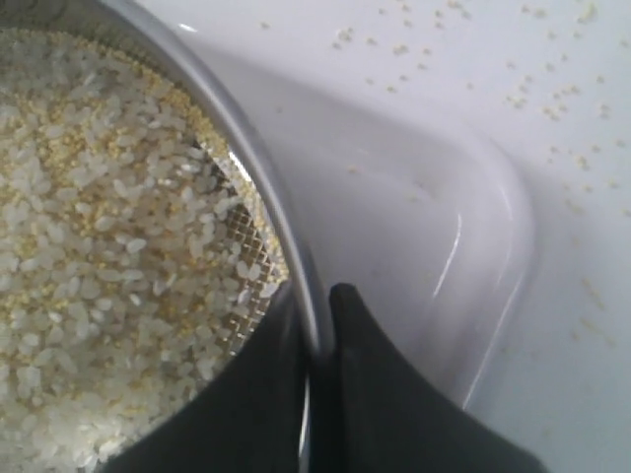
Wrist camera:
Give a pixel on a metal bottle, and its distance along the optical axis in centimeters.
There isn't a metal bottle in this view.
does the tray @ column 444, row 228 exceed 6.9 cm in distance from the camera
yes
